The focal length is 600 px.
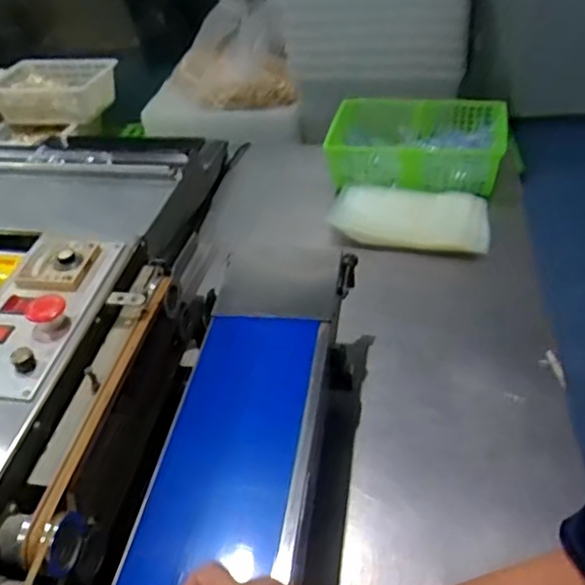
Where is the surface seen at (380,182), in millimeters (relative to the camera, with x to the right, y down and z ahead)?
(175, -219, 1191)

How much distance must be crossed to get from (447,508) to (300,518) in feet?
0.578

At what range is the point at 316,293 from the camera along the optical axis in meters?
1.058

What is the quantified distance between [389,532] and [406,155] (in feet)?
2.357

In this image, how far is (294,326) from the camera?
29.24 inches

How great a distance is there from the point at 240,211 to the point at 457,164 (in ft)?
1.512

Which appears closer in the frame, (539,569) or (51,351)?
(539,569)

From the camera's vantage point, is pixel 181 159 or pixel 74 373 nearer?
pixel 74 373

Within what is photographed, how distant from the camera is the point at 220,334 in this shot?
0.749 m

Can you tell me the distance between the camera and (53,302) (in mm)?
601

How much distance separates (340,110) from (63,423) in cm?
88.0

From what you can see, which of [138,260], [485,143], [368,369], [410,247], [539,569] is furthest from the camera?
[485,143]

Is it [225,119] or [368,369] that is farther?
[225,119]

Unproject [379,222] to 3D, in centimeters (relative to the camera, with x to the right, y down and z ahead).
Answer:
(15.8, -12.7, 109.5)

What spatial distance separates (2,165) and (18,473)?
2.877ft

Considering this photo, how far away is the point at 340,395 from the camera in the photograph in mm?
802

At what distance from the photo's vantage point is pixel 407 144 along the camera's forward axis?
49.30 inches

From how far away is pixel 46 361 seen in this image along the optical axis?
0.563 m

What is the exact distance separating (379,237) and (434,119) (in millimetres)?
348

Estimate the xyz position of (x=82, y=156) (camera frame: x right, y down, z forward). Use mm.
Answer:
(-413, -269, 1185)

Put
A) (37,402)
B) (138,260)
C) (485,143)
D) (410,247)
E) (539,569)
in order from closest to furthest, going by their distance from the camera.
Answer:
1. (539,569)
2. (37,402)
3. (138,260)
4. (410,247)
5. (485,143)

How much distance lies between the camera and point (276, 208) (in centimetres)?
127.4

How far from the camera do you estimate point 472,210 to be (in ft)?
3.604
